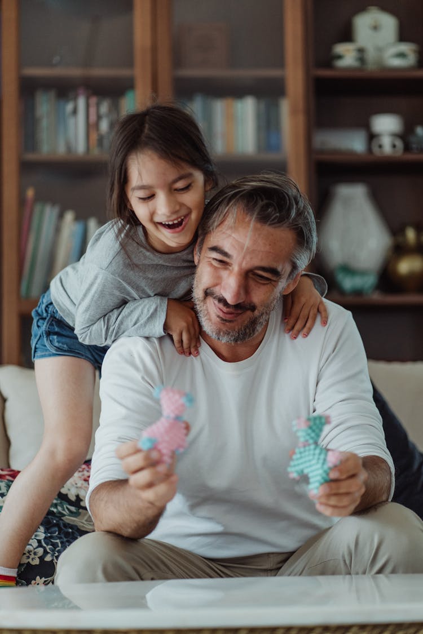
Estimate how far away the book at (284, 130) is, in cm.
287.7
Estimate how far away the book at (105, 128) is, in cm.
284.4
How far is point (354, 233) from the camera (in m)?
2.98
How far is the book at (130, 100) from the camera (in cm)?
284.4
